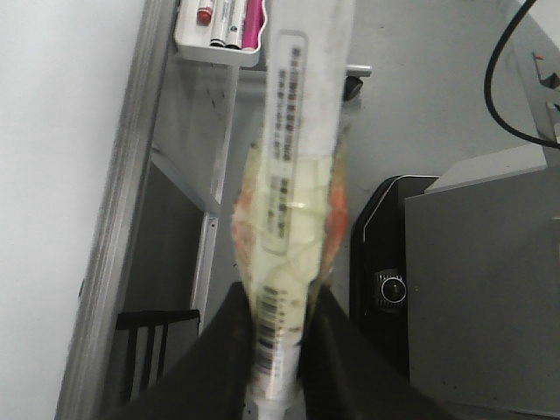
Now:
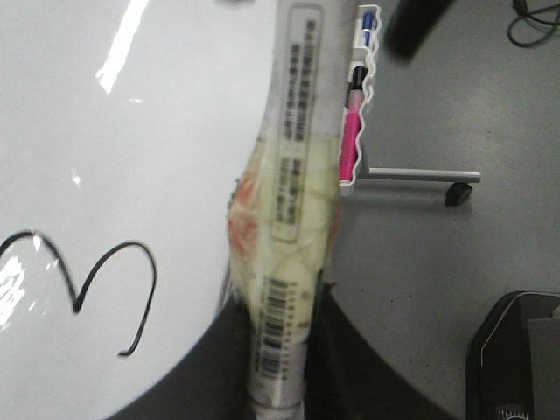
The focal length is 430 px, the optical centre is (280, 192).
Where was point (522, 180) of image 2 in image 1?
[407, 76]
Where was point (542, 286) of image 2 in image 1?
[415, 172]
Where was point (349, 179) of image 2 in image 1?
[254, 47]
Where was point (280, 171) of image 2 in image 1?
moved
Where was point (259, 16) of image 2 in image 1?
out of view
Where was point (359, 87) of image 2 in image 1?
out of view
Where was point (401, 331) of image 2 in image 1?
hidden
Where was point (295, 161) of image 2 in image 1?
moved
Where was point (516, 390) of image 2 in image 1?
[391, 258]
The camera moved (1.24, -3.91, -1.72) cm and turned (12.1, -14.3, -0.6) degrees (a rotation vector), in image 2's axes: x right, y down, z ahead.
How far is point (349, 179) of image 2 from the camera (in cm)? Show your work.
Same point in image 1: (254, 47)
Lens distortion: small
Without the rotation = (254, 47) rotated by (-12.1, 14.3, 0.6) degrees = (362, 142)
Parallax in y = 142 - 179 = -37 px
Pixels from centre = 142 - 192 = -50 px
Depth = (focal length * move down - pixels from centre * move ahead) / parallax = (430 * (-3.91) - (-50) * (-1.72)) / (-37) = (-1681.3 - 86) / (-37) = -1767.3 / (-37) = 47.8 cm
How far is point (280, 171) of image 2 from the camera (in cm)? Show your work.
Same point in image 1: it moved, so can't triangulate
Depth by eye ~ 8.6 cm
